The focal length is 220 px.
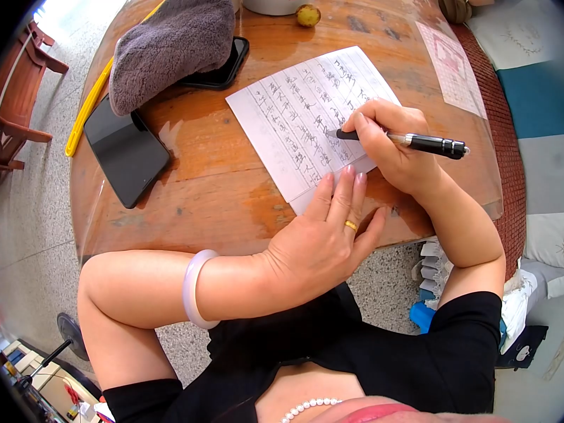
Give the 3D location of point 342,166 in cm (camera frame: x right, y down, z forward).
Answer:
(6.4, -4.8, 22.1)

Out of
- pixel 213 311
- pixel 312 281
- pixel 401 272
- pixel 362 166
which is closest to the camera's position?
pixel 213 311

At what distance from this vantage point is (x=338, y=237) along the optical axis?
0.590ft

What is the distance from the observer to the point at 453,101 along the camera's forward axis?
0.769ft

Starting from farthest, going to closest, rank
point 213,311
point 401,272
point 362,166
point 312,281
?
point 401,272
point 362,166
point 312,281
point 213,311

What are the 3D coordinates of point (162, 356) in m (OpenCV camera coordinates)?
(-0.129, 0.150, 0.163)

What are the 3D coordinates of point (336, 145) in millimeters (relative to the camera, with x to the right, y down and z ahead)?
(58, -72, 220)

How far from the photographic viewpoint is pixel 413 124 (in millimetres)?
139

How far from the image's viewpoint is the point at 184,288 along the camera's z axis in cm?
14.6

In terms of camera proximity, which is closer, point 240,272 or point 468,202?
point 240,272

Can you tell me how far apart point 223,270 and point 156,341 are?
0.133 metres

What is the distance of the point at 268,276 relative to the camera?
0.541 feet

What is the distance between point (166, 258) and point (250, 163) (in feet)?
0.405

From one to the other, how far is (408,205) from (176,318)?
0.278 metres

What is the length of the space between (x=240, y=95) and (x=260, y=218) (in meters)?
0.133

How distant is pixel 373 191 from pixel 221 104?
7.76 inches

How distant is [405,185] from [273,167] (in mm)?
128

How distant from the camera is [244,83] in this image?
0.692 feet

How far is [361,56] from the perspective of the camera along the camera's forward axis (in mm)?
214

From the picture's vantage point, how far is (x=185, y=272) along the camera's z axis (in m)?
0.152

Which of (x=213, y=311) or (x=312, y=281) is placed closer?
(x=213, y=311)

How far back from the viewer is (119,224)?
0.665ft
